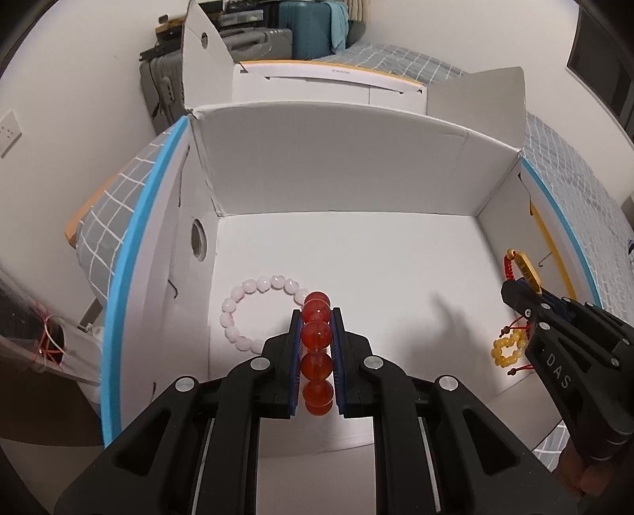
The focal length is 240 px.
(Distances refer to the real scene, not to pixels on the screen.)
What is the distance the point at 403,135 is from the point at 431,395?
189 millimetres

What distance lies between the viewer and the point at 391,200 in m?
0.24

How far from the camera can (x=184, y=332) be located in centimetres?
13.3

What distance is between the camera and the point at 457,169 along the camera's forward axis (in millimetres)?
209

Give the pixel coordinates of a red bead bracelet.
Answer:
[317,335]

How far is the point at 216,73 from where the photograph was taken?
0.649ft

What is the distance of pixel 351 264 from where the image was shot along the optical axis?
224 mm

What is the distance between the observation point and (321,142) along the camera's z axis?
177mm

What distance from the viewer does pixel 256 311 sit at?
0.19 metres

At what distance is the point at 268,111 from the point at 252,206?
0.10 metres

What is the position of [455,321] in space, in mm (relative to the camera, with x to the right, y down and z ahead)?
(135, 59, 203)

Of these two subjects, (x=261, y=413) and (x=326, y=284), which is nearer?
(x=261, y=413)

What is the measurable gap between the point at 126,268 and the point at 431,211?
292 millimetres

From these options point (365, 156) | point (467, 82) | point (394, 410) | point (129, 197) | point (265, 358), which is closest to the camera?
point (394, 410)

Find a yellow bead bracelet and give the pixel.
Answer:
[509,349]

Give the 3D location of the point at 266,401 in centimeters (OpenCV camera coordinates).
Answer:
(-1.4, 4.1, 6.1)

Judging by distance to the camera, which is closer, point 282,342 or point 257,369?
point 257,369

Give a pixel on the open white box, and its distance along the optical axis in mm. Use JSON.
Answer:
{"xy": [337, 166], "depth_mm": 201}

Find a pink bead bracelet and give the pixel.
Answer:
[242, 305]

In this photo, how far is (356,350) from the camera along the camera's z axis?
0.279ft

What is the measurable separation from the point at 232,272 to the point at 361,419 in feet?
0.54
